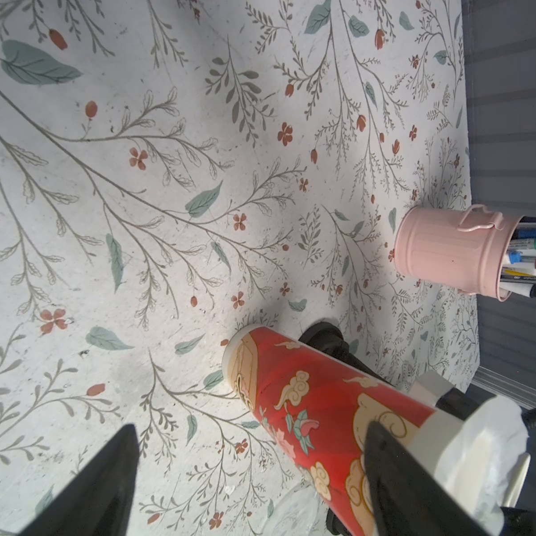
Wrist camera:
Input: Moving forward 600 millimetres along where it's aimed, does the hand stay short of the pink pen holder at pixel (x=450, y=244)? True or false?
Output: false
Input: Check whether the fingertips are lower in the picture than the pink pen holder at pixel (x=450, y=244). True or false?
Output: True.
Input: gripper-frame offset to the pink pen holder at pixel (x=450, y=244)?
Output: It's 9.2 inches right, 1.8 inches down and 10.2 inches forward in the gripper's frame.
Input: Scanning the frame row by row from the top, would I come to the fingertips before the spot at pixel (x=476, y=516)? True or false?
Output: True.
